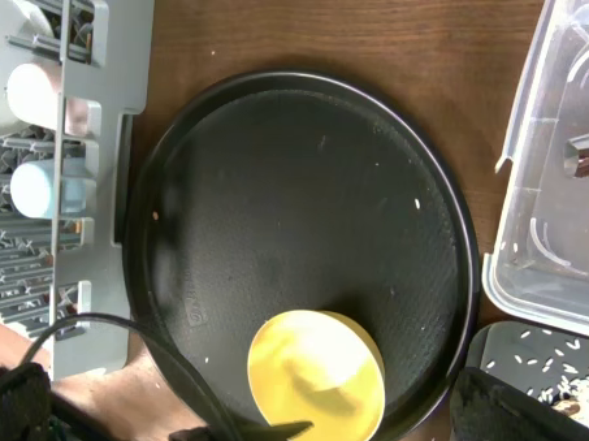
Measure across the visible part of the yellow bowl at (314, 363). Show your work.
Real size ≈ 11.7 cm
Edge pixels: (250, 383), (382, 383)
Size in the image = 382 − 250 = 132 px
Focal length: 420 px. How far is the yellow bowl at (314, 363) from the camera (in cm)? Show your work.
Depth = focal length × real size ÷ size in the image = 420 × 11.7 ÷ 132 = 37.2 cm
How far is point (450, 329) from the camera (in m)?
0.327
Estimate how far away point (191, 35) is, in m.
0.440
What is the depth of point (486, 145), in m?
0.308
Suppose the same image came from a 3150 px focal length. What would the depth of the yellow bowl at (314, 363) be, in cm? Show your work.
Depth = focal length × real size ÷ size in the image = 3150 × 11.7 ÷ 132 = 279.2 cm
